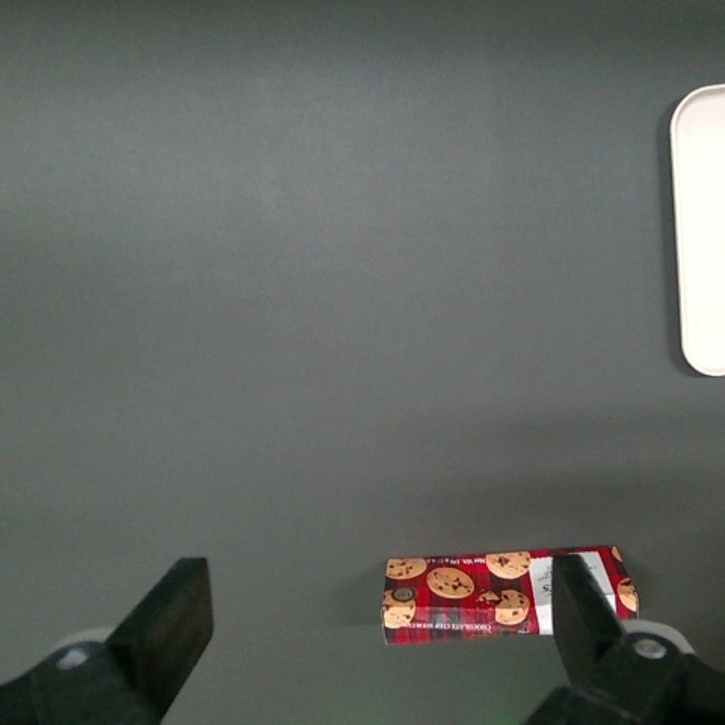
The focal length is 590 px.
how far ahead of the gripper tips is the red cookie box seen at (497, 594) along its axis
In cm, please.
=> 36.6 centimeters.
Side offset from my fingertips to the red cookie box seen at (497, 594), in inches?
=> 3.5 inches right or so.
